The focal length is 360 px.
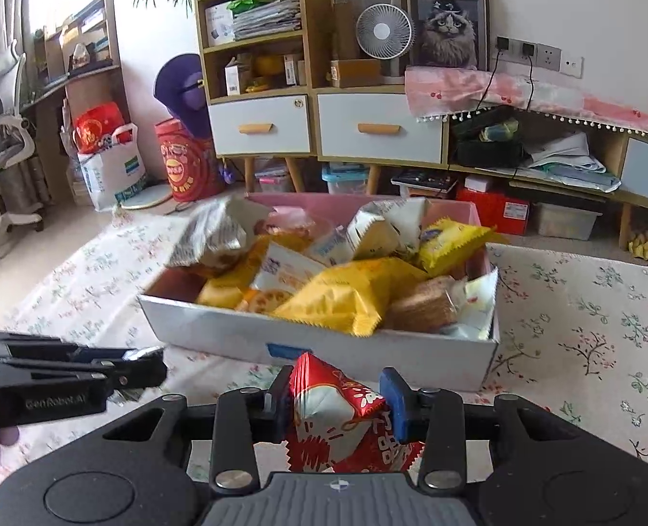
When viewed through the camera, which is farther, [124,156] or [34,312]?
[124,156]

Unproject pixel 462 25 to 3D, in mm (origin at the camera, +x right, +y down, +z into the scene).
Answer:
(430, -781, 907)

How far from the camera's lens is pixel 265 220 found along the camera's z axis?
0.29 m

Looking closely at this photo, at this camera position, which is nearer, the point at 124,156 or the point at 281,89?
the point at 281,89

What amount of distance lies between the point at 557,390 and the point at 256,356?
0.21 metres

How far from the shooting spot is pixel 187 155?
1309mm

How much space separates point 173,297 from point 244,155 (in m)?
0.98

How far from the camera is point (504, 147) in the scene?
0.85 meters

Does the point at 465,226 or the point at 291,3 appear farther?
the point at 291,3

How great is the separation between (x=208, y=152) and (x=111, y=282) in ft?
3.66

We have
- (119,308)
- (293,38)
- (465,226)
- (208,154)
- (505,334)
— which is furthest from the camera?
(208,154)

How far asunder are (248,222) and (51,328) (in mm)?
257

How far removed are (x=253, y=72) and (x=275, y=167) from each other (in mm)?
365

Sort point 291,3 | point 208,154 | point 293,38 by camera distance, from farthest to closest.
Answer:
point 208,154 > point 293,38 > point 291,3

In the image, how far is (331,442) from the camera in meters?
0.10

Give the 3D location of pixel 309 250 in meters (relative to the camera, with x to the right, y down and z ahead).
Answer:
(-0.012, -0.010, 0.294)

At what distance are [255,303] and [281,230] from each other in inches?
3.03

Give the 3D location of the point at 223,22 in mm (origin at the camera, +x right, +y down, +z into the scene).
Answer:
(-335, -791, 944)

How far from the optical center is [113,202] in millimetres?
1514

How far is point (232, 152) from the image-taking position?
1.17 m

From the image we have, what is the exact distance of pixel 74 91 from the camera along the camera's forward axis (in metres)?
1.31

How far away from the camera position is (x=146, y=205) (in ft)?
4.74

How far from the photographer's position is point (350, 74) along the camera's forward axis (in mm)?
920
